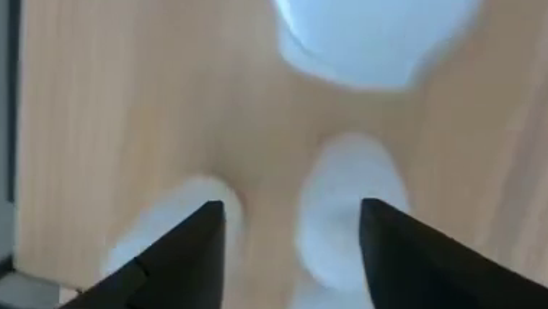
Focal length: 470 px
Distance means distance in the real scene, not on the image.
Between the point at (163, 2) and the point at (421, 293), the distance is 5.7 inches.
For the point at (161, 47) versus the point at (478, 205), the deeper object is the point at (478, 205).
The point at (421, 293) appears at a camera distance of 3.1 inches.
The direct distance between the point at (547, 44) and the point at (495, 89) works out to 1.6 inches.
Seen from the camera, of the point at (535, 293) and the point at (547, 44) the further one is the point at (547, 44).
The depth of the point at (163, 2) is 7.0 inches.
